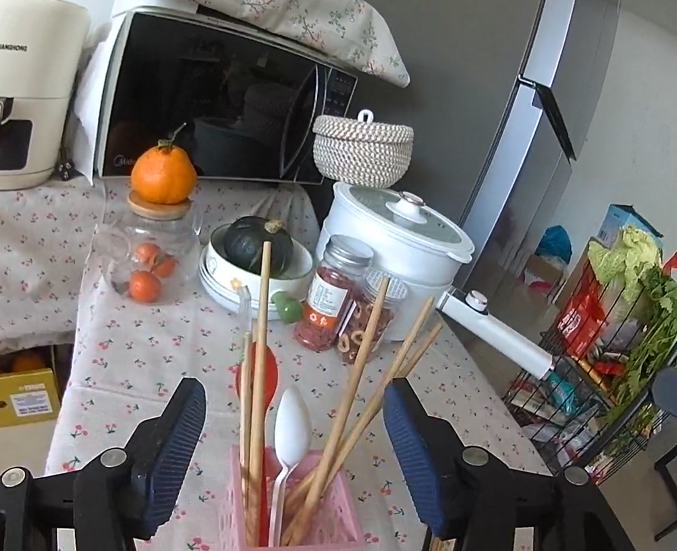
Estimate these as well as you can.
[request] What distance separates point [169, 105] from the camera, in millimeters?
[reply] 445 mm from the camera.
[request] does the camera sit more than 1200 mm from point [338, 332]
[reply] no
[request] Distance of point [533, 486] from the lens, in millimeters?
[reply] Somewhere near 69 mm.
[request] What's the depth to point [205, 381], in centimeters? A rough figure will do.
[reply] Approximately 36 cm.
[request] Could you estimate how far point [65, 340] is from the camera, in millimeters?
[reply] 508 mm from the camera.
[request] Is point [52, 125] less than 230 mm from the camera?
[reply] no
